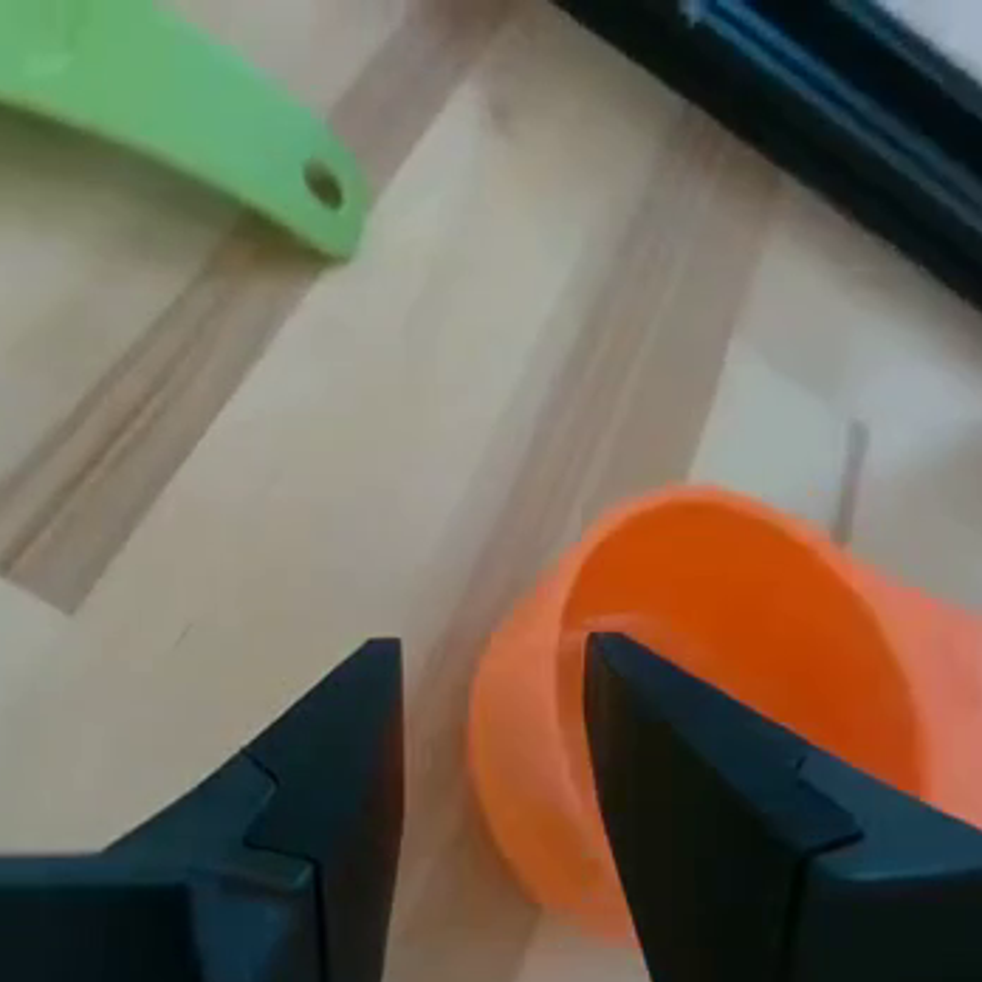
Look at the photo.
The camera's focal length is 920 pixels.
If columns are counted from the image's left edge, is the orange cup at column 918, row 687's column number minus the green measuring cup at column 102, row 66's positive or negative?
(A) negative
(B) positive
B
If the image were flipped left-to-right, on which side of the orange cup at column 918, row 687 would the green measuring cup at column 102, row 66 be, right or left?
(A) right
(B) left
A
